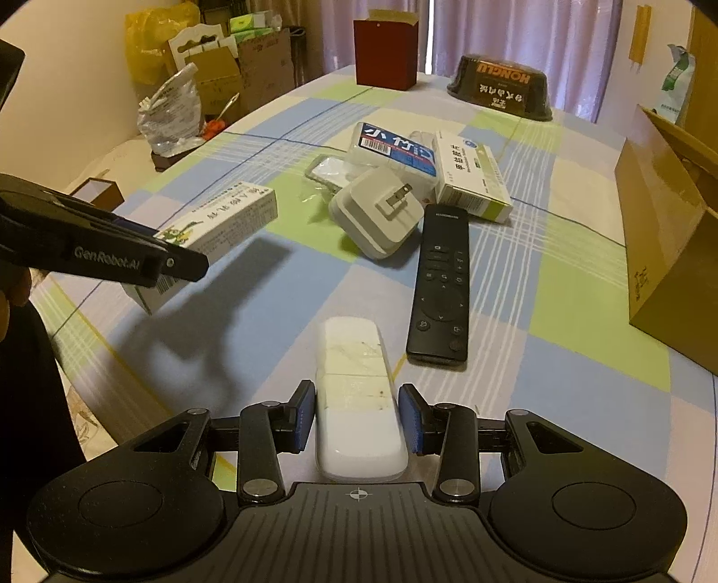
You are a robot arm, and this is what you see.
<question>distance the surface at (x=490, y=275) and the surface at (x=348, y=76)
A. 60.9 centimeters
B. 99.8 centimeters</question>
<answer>A.</answer>
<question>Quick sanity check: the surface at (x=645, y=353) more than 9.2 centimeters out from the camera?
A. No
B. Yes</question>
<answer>B.</answer>
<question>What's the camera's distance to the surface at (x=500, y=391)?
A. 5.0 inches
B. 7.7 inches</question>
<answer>B.</answer>
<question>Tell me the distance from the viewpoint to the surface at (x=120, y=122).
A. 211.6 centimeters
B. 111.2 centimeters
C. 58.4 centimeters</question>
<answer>B.</answer>
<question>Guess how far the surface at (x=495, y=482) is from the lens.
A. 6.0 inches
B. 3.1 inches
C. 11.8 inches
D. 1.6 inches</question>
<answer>A.</answer>
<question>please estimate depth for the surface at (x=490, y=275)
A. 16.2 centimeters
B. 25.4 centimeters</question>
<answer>B.</answer>
